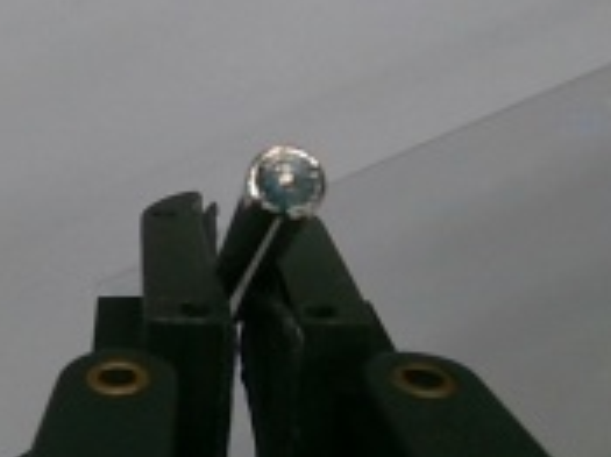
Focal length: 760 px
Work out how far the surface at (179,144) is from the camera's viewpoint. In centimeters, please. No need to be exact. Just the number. 26
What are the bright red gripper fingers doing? The gripper fingers are black, not bright red, and they are around a dark cylinder with a shiny end.
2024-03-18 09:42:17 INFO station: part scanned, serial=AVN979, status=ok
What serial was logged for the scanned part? The logged serial was AVN979.
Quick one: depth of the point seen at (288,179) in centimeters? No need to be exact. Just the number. 8
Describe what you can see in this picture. Two gripper fingers are around a small cylindrical object with a shiny round end, against a plain grey background.
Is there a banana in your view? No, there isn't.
